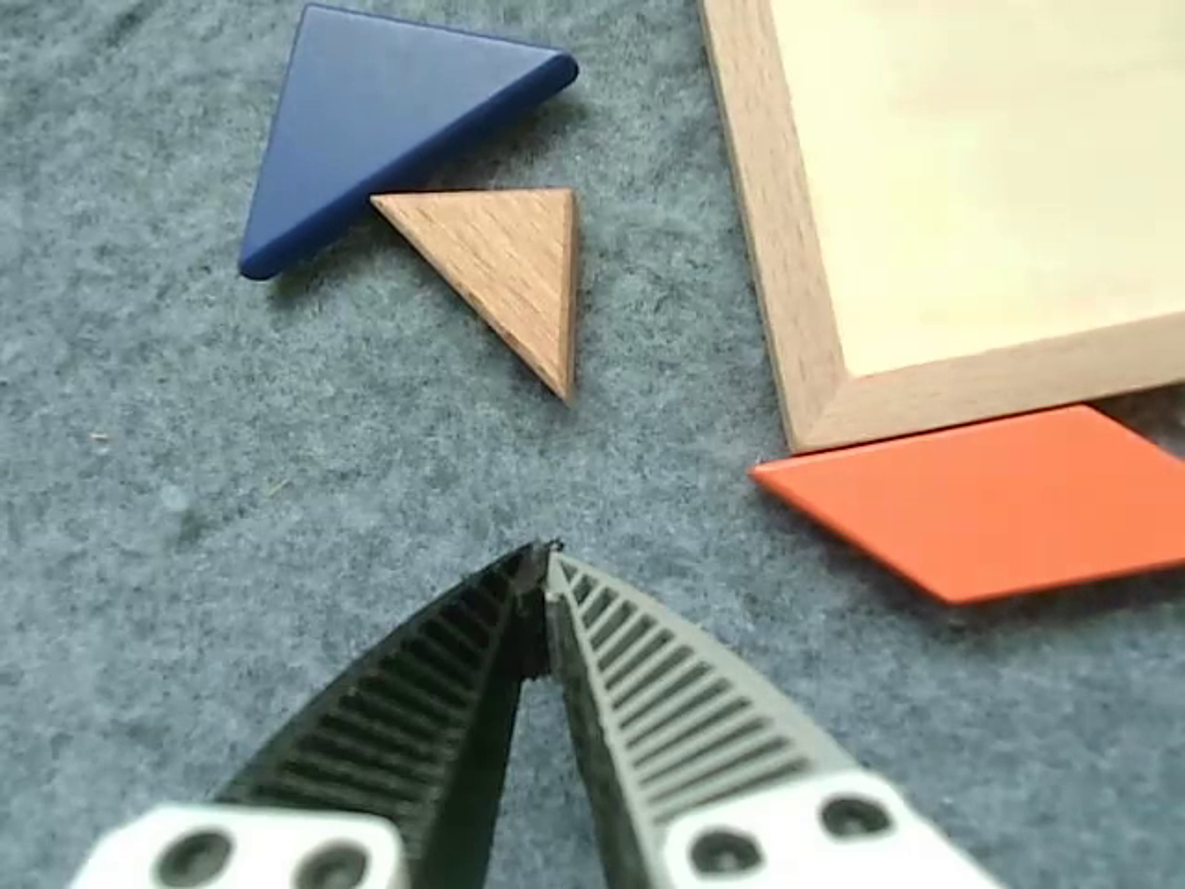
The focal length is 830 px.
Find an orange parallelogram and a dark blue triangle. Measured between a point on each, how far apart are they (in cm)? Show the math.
Orange parallelogram: at (982, 510), depth ≈ 11.9 cm
Dark blue triangle: at (380, 112), depth ≈ 13.7 cm
Gap across the image ≈ 11.0 cm
Depth gap = 13.7 - 11.9 = 1.8 cm
Straight-line distance = sqrt(gap across the image^2 + depth gap^2) = sqrt(11.0^2 + 1.8^2) = 11.1 cm
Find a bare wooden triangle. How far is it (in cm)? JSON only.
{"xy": [500, 269], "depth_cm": 13.2}
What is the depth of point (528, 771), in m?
0.134
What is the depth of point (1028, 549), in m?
0.118
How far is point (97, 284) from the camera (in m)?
0.153
